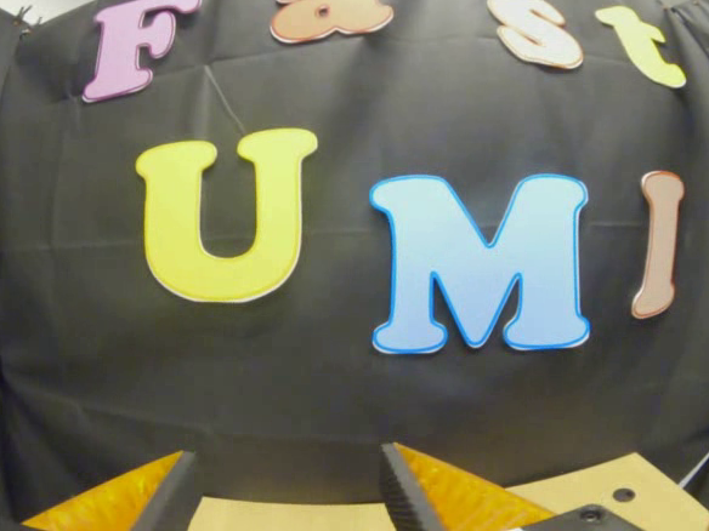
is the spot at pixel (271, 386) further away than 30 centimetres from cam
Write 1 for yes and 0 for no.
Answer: 1
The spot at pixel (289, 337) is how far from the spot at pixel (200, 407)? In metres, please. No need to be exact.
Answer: They're about 0.24 metres apart.
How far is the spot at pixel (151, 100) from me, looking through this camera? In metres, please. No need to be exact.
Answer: Estimated at 0.70 metres.
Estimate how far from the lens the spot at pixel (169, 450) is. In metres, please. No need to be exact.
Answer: Its depth is about 0.65 metres.
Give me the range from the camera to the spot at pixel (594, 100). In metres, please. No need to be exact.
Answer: It's 0.66 metres away.
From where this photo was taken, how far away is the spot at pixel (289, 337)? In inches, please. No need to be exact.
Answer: Close to 26 inches.
